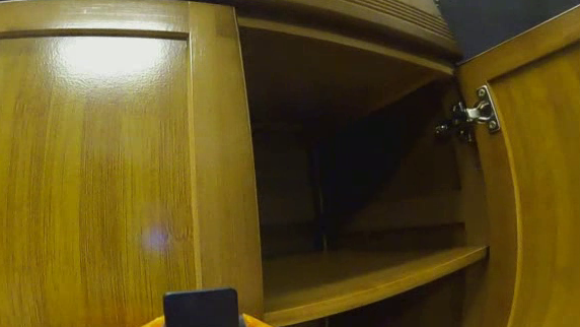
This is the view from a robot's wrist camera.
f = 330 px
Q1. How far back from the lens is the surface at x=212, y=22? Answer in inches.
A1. 6.8in

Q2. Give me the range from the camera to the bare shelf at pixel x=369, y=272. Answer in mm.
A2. 269mm

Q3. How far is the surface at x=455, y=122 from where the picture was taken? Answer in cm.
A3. 32.0cm

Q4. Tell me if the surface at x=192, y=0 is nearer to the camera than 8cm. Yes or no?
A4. no

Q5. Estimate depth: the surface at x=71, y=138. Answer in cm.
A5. 12.2cm

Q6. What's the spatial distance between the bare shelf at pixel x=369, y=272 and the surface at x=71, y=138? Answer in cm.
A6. 25.7cm

